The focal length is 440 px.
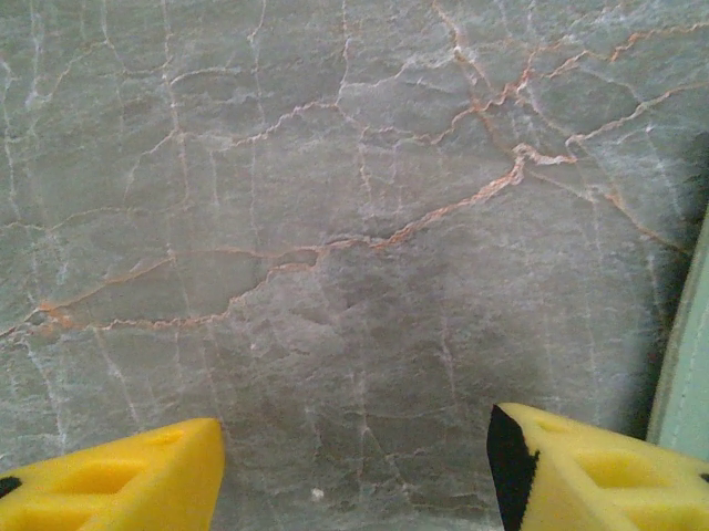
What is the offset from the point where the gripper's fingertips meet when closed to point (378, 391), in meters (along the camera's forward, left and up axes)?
(0.012, -0.006, 0.004)

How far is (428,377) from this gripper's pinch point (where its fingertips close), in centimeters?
2.3

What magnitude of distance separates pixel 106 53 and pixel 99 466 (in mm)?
98

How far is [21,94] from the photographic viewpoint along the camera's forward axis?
113mm

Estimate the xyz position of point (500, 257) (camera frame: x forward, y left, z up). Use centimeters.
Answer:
(10.3, -3.6, 0.2)

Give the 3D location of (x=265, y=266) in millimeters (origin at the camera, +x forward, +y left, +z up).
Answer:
(108, 21, 0)

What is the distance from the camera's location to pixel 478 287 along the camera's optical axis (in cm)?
10.4

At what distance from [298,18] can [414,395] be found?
0.097m

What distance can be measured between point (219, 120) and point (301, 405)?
0.074 m

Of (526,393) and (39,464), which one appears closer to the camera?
(39,464)

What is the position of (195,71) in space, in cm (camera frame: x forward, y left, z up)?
(10.9, 3.9, 4.9)

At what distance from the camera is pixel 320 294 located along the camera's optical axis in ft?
0.350

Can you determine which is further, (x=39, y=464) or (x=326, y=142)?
(x=326, y=142)

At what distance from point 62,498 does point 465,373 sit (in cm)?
8.1

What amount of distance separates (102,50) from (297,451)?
11.3cm

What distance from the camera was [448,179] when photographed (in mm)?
104

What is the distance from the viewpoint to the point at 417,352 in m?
0.105

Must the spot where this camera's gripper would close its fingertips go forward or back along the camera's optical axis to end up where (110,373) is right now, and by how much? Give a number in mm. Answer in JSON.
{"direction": "forward", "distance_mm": 17}

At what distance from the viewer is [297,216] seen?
0.107 m

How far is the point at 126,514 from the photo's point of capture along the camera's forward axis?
0.057 metres

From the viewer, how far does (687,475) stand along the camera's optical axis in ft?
0.200

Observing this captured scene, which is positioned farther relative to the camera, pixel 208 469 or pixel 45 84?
pixel 45 84

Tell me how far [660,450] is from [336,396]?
0.213ft

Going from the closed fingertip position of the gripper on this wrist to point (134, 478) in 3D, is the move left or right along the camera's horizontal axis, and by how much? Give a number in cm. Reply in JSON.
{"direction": "left", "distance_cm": 3.4}

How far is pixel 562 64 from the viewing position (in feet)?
0.336
